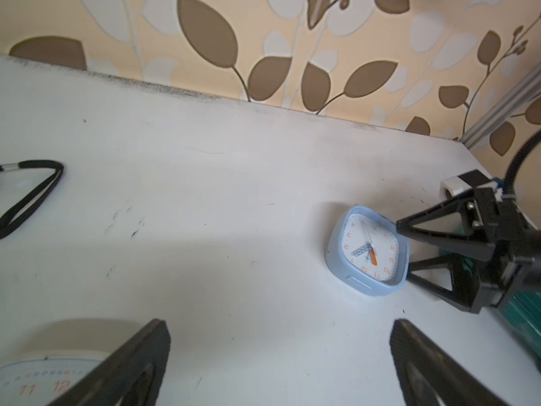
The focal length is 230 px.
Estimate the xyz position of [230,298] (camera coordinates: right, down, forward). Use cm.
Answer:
(-4.0, 9.0, 22.9)

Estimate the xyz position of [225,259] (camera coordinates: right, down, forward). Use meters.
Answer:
(-0.049, 0.058, 0.251)

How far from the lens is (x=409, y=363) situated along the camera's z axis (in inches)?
3.12

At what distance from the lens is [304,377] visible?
207 mm

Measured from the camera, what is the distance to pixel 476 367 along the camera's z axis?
255mm

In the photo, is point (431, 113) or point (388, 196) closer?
point (388, 196)

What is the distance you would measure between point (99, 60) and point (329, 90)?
42.1 centimetres

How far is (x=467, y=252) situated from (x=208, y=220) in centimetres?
27.6

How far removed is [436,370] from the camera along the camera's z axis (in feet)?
0.217

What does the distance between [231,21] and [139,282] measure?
1.253 ft

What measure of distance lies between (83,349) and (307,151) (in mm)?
363

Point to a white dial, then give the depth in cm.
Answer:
(26, 376), 14.6 cm

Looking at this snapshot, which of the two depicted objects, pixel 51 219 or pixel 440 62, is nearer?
pixel 51 219

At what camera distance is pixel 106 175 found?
0.272 m

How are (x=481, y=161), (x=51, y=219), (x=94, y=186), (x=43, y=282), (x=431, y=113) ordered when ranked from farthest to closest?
(x=481, y=161) → (x=431, y=113) → (x=94, y=186) → (x=51, y=219) → (x=43, y=282)

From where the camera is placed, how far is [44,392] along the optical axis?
14.4cm

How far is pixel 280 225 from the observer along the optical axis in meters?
0.297

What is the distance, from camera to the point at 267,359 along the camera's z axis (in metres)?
0.208
